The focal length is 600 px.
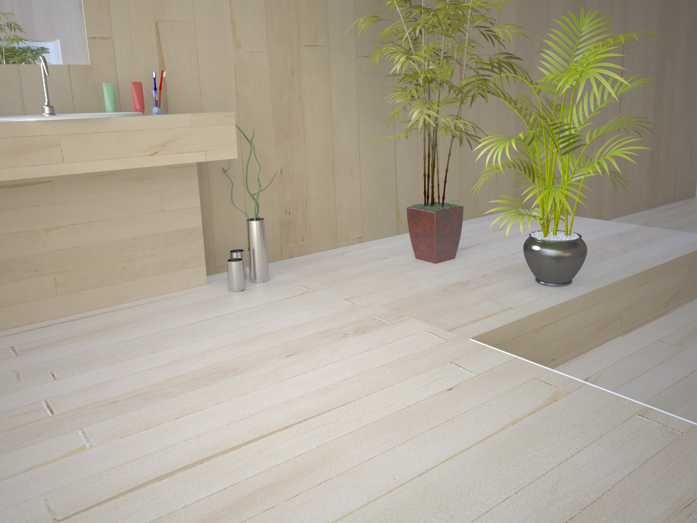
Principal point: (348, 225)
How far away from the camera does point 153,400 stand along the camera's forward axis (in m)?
1.68

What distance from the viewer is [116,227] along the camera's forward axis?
97.3 inches

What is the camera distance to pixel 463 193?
393cm

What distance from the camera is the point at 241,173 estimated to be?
9.62 ft

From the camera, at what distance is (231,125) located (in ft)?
7.50

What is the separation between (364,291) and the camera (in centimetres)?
258

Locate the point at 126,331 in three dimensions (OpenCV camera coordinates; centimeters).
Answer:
(-81, 39, 221)

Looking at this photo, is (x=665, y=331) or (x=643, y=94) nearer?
(x=665, y=331)

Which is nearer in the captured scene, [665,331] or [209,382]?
[209,382]

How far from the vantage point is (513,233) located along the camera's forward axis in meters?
3.53

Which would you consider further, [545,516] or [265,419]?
[265,419]

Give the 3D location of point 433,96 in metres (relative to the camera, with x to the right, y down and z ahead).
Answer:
(0.52, -0.78, 3.64)

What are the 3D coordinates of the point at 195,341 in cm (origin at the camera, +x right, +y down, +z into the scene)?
(-53, 40, 210)

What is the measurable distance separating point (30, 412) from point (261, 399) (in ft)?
2.06

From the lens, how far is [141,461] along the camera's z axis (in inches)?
55.0

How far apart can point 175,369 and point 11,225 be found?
36.0 inches

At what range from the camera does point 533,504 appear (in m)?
1.20

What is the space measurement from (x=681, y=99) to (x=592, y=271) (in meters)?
3.68

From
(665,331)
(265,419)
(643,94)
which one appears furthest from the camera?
(643,94)

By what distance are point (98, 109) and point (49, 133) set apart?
0.62m

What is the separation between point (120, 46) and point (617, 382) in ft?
7.79

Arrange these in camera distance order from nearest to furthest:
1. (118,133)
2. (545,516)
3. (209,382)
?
(545,516) → (209,382) → (118,133)

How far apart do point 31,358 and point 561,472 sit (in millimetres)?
1674
